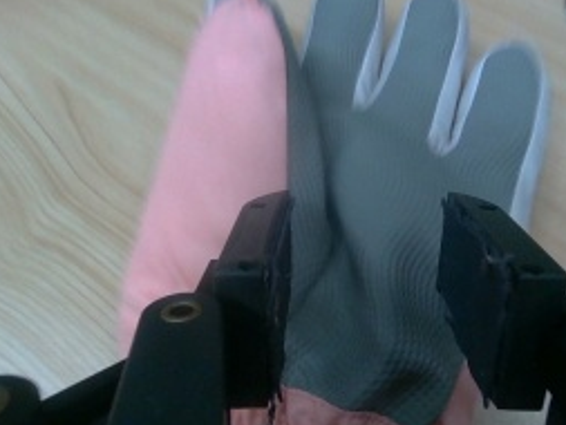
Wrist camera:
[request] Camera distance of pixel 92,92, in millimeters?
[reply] 198 millimeters
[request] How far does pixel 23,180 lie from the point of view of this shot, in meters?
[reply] 0.183 meters
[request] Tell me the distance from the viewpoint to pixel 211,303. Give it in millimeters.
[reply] 74 millimeters
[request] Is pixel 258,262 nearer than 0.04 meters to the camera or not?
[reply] No
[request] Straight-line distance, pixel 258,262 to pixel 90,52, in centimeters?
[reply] 16.9 centimeters
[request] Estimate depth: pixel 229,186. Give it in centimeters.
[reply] 12.1 centimeters
